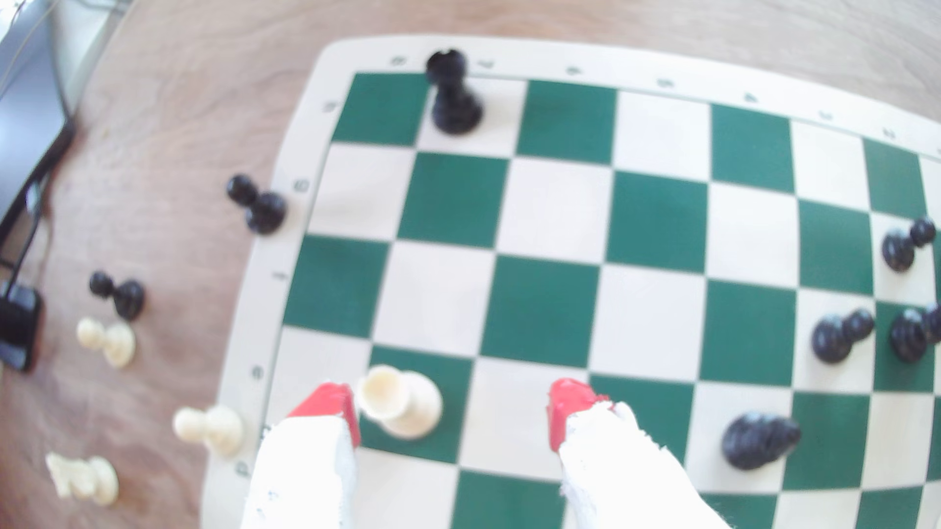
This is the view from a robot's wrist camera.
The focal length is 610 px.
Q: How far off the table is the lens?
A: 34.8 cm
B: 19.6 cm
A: B
